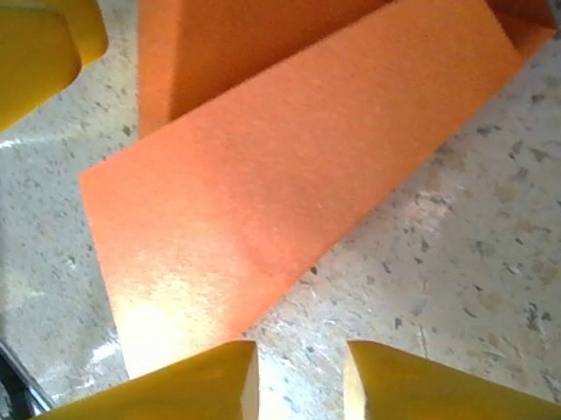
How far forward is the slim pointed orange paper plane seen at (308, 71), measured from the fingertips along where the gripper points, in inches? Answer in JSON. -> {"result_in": 0.6}
